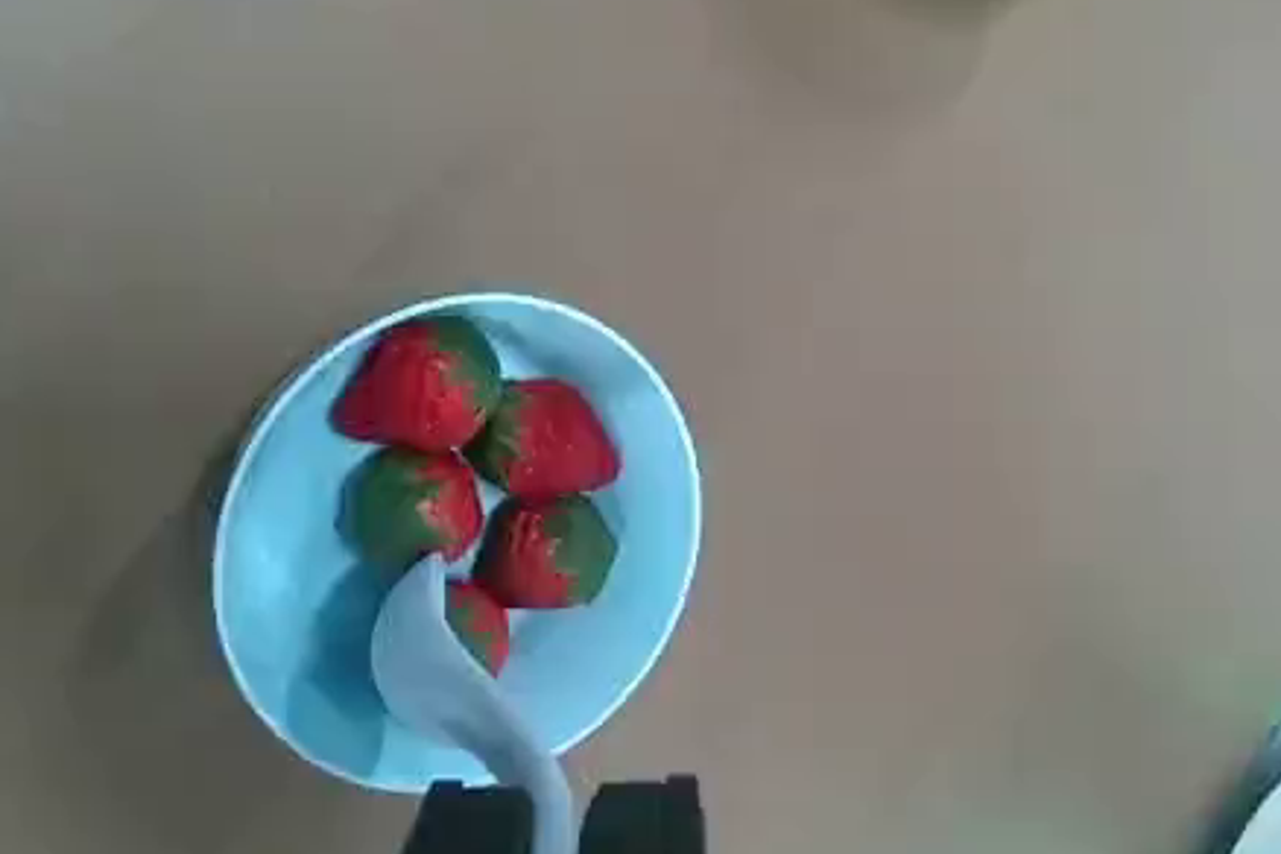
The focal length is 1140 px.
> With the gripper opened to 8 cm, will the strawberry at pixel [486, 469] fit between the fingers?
yes
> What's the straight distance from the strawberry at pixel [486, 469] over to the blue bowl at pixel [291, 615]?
5.9 cm
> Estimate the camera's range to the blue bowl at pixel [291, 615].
27.1 cm
